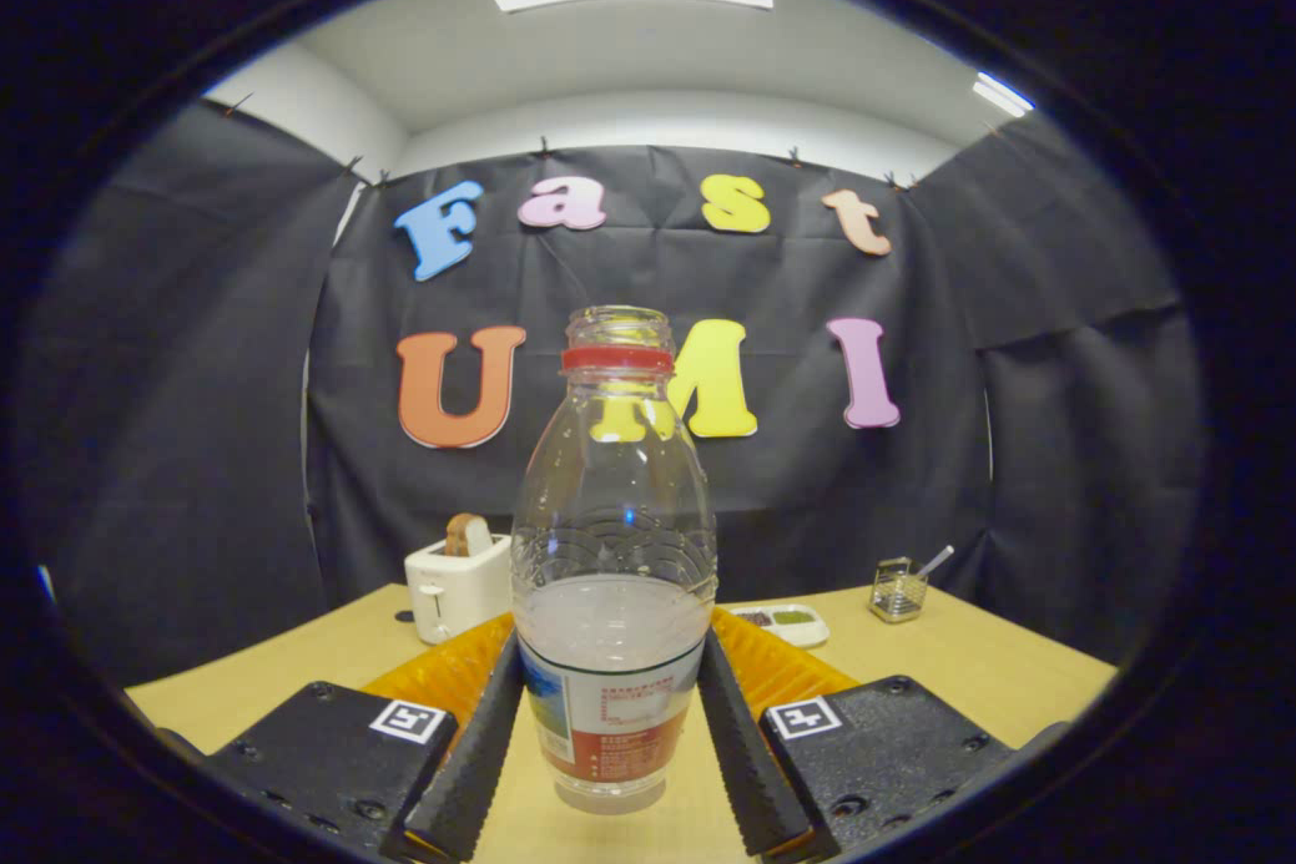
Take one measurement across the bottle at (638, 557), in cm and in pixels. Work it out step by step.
Physical size ≈ 5.6 cm
Opposite edges: (512, 563), (716, 554)
Apparent size = √((716 - 512)² + (563 - 554)²) = 204 px
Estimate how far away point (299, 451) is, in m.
0.832
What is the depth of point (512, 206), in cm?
91.5
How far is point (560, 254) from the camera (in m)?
0.893
